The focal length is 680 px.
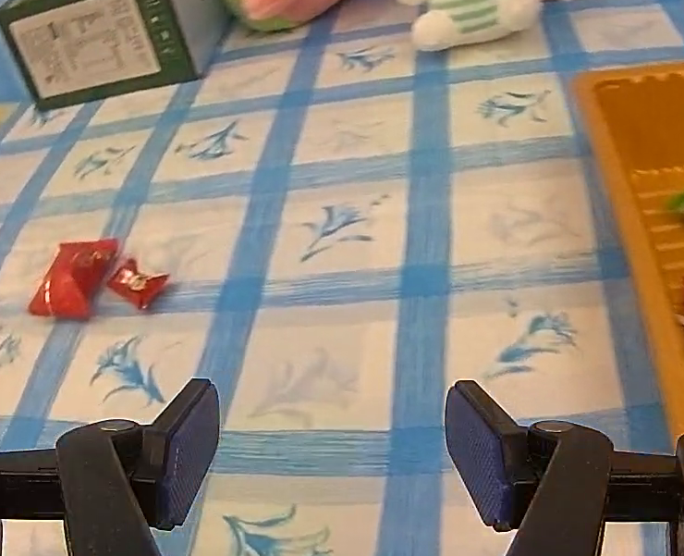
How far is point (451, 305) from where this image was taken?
38.0 cm

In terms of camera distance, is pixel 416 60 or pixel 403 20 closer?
pixel 416 60

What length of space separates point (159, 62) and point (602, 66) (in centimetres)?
40.8

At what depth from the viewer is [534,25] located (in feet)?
1.875

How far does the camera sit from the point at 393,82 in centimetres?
55.5

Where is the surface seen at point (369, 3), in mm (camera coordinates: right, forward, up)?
(29, 688, 287)

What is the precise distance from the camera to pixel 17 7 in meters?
0.606

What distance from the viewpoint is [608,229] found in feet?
1.274

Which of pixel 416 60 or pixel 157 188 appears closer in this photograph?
pixel 157 188

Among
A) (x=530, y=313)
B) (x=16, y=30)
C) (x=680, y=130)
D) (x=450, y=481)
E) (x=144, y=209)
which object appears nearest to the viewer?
(x=450, y=481)

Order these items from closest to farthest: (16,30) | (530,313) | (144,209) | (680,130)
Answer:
(530,313) < (680,130) < (144,209) < (16,30)

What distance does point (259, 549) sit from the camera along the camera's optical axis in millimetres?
302

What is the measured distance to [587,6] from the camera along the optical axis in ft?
1.896

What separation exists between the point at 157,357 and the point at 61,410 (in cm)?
6.8

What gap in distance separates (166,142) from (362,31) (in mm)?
219

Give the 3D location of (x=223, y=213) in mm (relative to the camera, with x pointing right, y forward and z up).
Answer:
(-84, 485, 45)

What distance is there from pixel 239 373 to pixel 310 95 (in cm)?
28.1

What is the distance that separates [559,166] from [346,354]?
0.628 feet

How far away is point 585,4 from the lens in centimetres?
58.2

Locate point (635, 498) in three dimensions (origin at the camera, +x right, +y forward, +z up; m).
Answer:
(0.040, 0.085, -0.030)

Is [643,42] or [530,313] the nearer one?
[530,313]

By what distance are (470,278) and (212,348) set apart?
0.153 metres

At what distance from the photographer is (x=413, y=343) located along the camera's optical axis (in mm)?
368
